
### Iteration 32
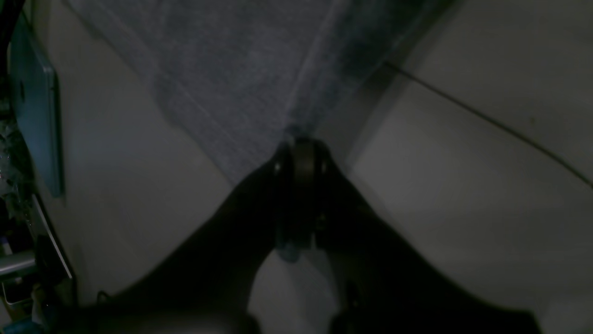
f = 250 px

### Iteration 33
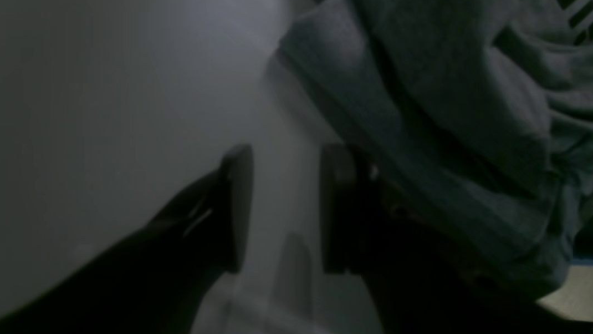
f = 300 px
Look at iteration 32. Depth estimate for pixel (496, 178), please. Maybe 9.5 cm.
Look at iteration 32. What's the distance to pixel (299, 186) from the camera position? Maybe 9.4 cm.
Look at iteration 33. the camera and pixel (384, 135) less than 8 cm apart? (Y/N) N.
